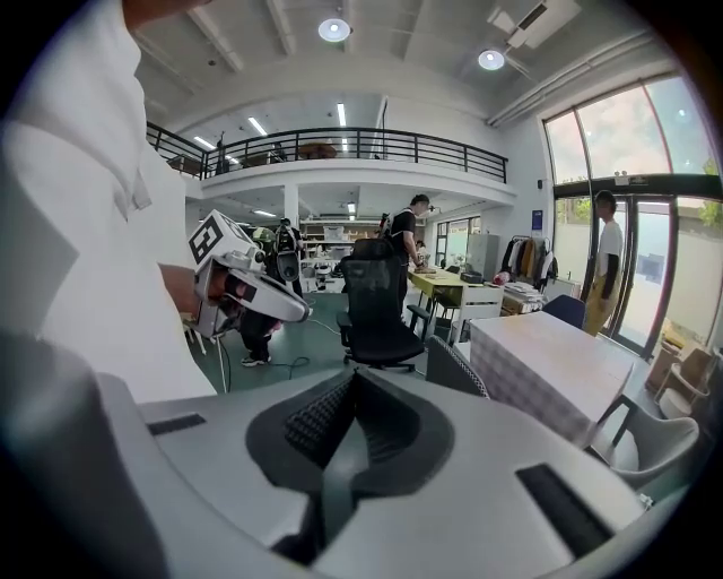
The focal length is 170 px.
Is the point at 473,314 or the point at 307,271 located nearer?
the point at 473,314

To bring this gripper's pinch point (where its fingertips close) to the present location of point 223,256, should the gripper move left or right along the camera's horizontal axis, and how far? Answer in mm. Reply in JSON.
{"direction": "left", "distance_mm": 158}

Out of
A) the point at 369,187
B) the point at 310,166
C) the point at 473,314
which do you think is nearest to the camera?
the point at 473,314

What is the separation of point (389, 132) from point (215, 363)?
4921 mm

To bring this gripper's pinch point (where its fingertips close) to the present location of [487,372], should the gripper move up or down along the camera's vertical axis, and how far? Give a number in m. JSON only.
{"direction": "down", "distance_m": 0.335}

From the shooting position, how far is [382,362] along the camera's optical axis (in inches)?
40.56

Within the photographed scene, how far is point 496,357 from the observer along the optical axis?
1.899ft

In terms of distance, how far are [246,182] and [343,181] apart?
226.8 cm

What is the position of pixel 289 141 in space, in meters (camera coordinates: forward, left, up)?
(3.017, 1.588, 3.301)

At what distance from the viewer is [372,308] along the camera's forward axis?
4.610 feet

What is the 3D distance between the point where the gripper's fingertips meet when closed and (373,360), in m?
1.001

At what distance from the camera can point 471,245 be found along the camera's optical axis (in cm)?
455.4

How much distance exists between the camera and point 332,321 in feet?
8.195

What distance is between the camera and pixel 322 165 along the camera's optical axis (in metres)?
2.989

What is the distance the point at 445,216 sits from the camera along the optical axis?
531.6 cm

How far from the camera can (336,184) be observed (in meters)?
3.322

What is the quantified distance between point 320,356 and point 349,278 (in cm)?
91.8

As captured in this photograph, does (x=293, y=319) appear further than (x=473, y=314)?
No

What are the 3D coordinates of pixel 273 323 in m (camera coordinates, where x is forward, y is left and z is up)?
(0.219, 0.119, -0.051)

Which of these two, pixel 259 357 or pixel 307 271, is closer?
pixel 259 357

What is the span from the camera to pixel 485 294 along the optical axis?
3.508ft

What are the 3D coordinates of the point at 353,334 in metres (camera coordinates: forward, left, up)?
(1.260, 0.051, -0.353)

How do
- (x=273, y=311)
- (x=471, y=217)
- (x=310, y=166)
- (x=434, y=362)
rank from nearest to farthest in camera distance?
(x=273, y=311)
(x=434, y=362)
(x=310, y=166)
(x=471, y=217)

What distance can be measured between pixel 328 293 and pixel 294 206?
2051 millimetres

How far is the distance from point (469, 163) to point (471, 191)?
78.5 cm

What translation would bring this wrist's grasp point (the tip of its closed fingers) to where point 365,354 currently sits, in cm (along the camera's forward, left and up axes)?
(92.6, -4.2, -36.9)

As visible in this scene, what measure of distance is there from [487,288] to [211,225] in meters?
1.426
